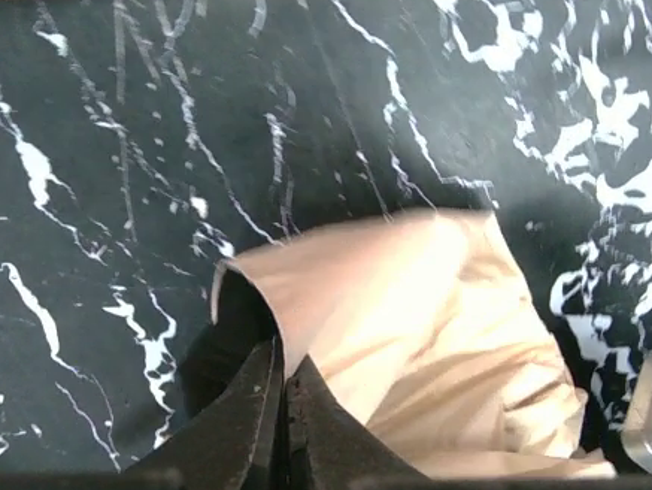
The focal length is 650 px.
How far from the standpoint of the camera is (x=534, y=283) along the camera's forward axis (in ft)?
0.930

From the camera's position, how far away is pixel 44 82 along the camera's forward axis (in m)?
0.248

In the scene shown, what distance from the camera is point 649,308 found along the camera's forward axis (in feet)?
0.948

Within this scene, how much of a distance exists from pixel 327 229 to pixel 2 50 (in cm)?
14.5

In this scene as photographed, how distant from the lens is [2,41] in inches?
9.49

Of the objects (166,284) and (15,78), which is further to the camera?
(166,284)

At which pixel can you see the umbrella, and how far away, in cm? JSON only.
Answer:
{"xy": [418, 332], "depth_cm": 22.1}

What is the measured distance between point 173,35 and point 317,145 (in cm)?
6.8

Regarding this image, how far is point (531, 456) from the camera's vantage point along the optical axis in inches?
8.98

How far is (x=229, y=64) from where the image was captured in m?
0.246

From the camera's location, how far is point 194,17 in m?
0.240

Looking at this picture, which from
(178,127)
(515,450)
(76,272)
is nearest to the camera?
(515,450)

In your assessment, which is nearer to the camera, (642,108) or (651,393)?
(651,393)

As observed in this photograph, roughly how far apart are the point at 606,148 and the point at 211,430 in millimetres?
224

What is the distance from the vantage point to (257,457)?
7.9cm

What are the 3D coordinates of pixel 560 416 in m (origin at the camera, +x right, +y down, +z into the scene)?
(0.086, 0.063, 0.239)

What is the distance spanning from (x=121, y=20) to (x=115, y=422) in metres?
0.186

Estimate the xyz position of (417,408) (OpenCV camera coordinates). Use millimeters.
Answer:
(33, 59, 233)
